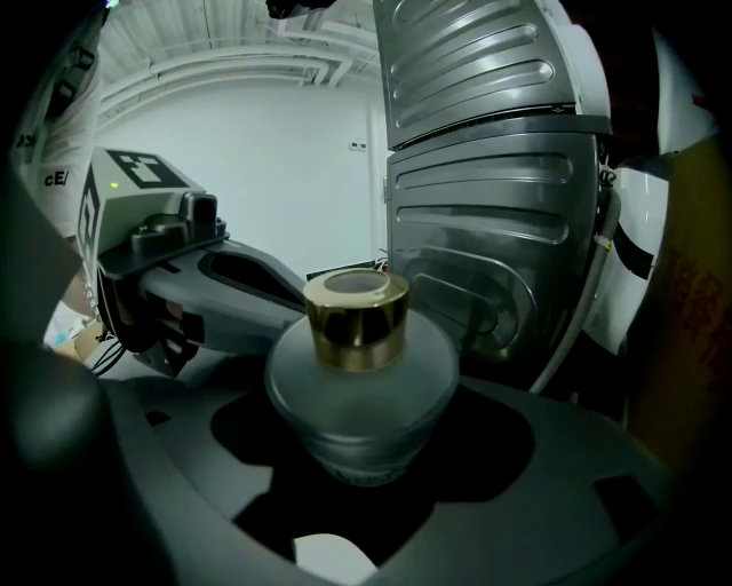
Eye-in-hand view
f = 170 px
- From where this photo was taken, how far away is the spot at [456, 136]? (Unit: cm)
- ~25.3 cm
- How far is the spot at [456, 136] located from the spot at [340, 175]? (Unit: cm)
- ~177.3 cm
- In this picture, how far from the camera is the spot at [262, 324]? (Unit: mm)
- ~72 mm
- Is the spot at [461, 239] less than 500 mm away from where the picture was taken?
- yep
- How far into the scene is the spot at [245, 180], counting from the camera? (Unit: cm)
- ~123.1 cm
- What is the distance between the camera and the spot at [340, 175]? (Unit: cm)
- ~168.3 cm
